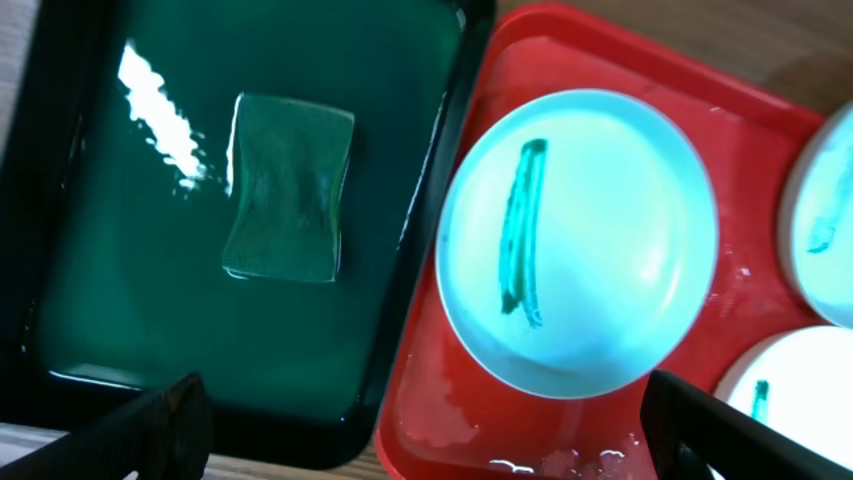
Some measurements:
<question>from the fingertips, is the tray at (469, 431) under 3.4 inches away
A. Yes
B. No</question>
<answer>B</answer>
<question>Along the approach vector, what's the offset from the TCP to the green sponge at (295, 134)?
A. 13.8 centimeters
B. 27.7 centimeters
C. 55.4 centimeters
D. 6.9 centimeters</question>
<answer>A</answer>
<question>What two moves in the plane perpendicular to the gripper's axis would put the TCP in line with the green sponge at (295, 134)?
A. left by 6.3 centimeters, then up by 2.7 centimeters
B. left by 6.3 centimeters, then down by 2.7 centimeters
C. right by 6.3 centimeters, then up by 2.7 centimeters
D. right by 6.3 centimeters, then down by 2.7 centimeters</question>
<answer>A</answer>
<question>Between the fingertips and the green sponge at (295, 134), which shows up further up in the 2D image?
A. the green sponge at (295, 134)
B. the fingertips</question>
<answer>A</answer>
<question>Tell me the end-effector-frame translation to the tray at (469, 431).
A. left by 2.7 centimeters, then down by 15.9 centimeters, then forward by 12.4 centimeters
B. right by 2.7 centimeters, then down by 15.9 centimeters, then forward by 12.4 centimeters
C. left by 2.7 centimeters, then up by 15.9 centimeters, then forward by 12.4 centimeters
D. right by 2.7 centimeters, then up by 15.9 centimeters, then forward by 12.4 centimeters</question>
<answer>B</answer>
